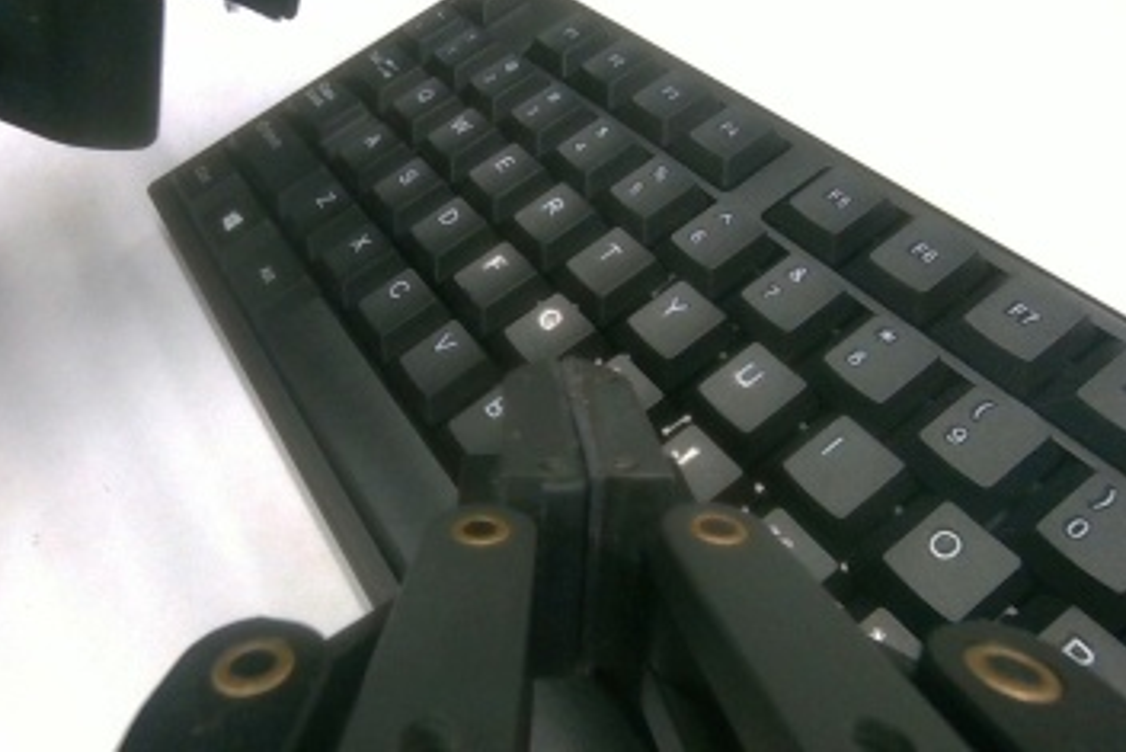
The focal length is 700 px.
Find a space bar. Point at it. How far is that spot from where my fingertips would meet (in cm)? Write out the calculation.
Where the fingertips would meet: pixel (552, 408), depth ≈ 11.2 cm
Space bar: pixel (391, 478), depth ≈ 12.7 cm
Forward = object depth - fingertip depth = 12.7 - 11.2 = 1.5 cm
Right of the fingertips ≈ -2.8 cm
Down from the fingertips ≈ 1.4 cm
Total distance = √(forward² + right² + down²) = √(1.5² + (-2.8)² + 1.4²) = 3.5 cm
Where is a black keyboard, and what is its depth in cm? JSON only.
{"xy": [516, 200], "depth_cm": 15.6}
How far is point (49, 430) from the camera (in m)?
0.173
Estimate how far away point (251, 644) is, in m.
0.056
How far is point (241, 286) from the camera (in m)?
0.161
